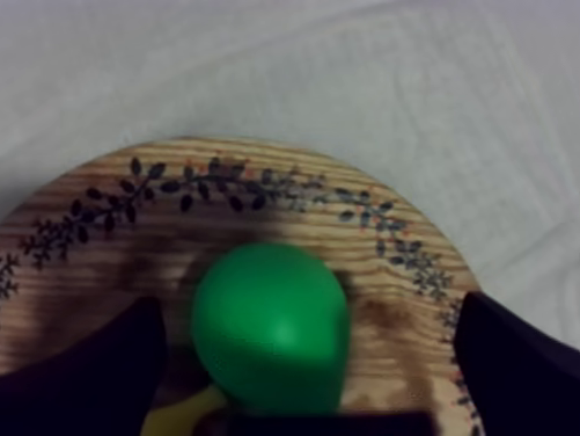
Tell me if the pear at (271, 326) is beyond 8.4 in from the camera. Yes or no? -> no
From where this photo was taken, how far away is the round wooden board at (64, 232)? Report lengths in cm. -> 19.5 cm
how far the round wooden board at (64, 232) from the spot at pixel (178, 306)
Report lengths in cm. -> 6.6 cm
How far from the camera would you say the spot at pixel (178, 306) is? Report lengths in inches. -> 8.2 in
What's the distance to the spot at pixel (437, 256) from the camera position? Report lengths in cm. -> 23.2 cm
